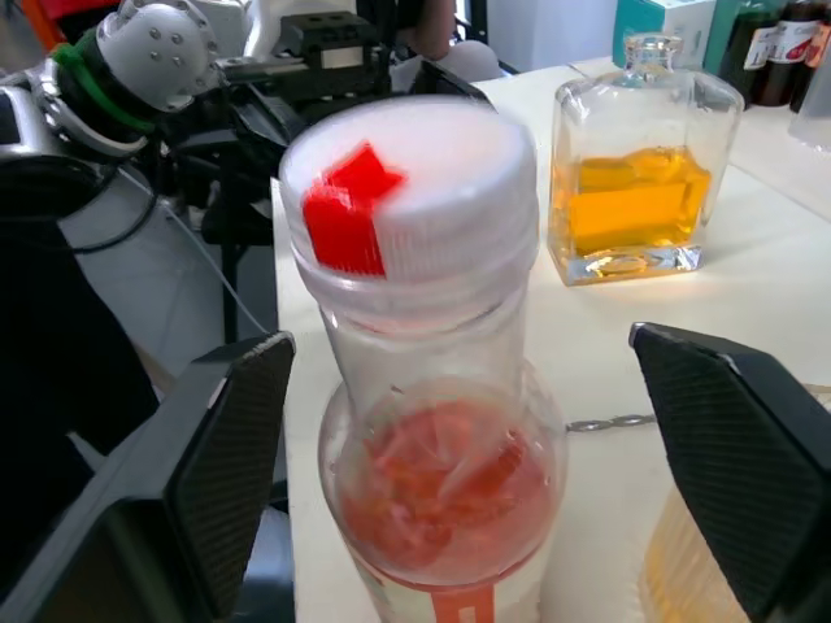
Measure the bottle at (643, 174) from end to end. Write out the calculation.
True size ≈ 14.4 cm
Endpoints: (636, 277), (655, 34)
Size in the image = √((655 − 636)² + (277 − 34)²) = 244 px
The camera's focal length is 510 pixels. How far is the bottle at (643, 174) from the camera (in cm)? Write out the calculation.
Depth = focal length × true size ÷ size in the image = 510 × 14.4 ÷ 244 = 30.1 cm
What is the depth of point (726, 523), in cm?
7.4
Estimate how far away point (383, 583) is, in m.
0.122
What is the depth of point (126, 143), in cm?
31.5
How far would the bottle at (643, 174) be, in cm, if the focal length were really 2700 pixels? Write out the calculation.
Depth = focal length × true size ÷ size in the image = 2700 × 14.4 ÷ 244 = 159.3 cm
